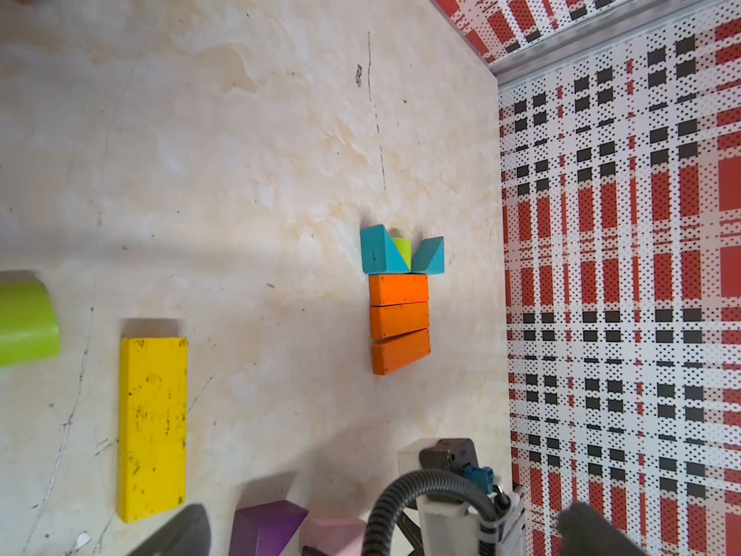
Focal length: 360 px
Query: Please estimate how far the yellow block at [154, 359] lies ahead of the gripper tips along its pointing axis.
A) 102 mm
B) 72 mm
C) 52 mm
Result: A
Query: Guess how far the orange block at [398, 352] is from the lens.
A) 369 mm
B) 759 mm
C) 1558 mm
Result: A
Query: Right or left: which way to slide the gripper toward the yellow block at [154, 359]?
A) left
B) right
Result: A
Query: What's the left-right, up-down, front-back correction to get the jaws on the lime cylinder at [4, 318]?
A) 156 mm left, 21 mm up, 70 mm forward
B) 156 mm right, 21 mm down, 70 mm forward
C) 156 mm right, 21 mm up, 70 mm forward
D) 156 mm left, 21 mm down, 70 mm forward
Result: A
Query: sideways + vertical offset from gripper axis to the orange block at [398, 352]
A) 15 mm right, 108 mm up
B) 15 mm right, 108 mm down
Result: B
